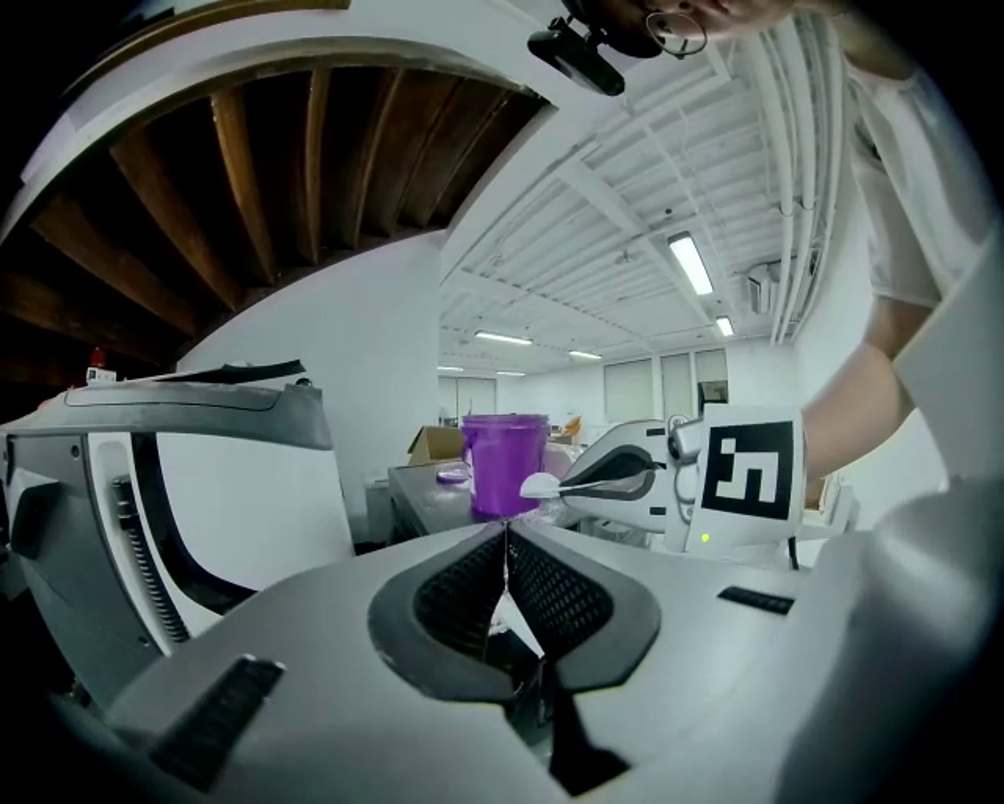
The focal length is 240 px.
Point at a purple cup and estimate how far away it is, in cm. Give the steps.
Position in the image: (504, 464)
Edge pixels: (471, 467), (543, 465)
Apparent size = sqrt((543 - 471)^2 + (467 - 465)^2) = 72 px
True size: about 12.3 cm
Distance from the camera = focal length * true size / apparent size = 240 * 12.3 / 72 = 41.0 cm
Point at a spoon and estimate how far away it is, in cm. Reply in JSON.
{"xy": [540, 487], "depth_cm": 22.5}
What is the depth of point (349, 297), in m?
1.314
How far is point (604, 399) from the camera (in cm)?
485.0
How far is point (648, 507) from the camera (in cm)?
15.3
